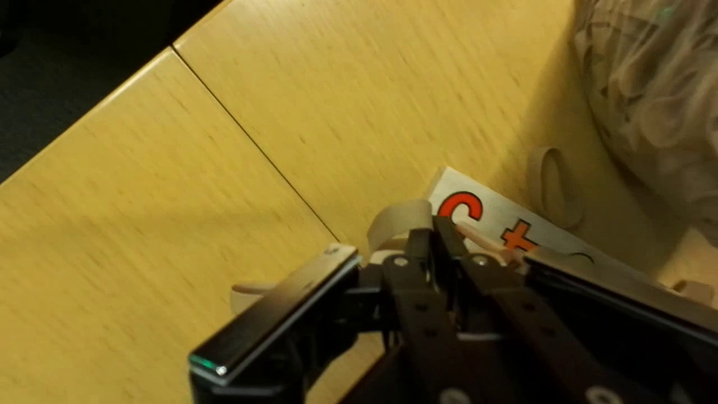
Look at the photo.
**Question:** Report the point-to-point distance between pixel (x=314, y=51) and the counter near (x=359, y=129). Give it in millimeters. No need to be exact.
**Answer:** 47

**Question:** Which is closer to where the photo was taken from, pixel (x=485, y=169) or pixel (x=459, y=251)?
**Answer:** pixel (x=459, y=251)

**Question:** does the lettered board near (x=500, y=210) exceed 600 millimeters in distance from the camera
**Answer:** No

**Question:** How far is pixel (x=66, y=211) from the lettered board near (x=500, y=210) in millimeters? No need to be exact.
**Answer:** 242

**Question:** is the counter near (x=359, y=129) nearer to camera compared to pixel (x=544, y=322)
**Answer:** No

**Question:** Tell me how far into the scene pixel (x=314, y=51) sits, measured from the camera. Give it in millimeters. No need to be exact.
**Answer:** 217

